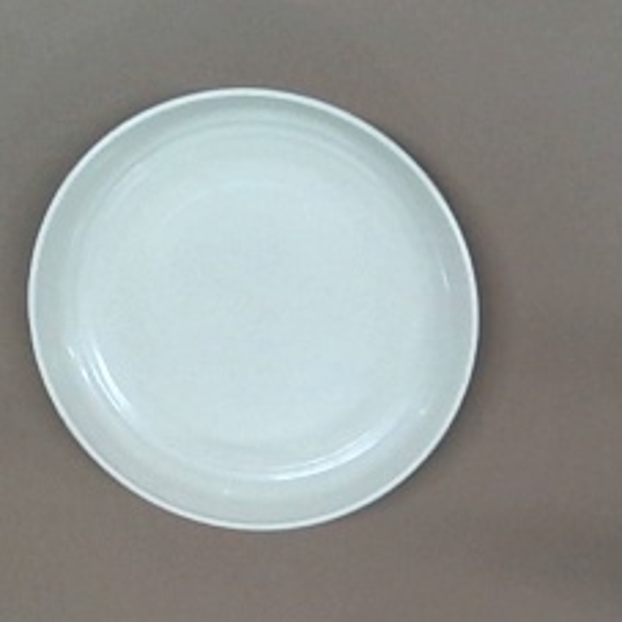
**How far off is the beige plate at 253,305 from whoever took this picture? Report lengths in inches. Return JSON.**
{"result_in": 19.1}

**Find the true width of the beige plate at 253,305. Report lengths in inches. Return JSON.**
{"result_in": 7.9}

